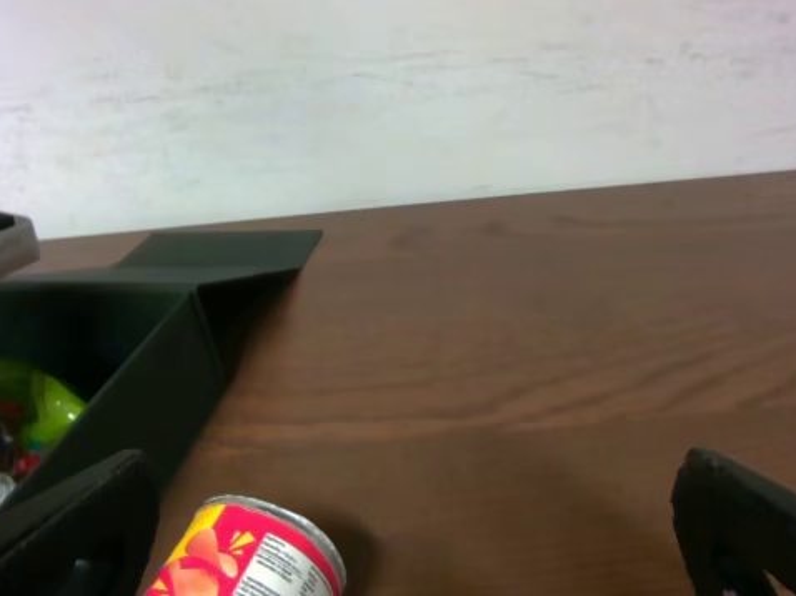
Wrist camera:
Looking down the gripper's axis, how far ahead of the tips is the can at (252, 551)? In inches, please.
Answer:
Roughly 2.5 inches ahead of the tips.
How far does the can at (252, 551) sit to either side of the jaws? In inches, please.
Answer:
From here, 2.2 inches left.
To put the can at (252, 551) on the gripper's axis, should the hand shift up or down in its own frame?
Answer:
You'd move down.
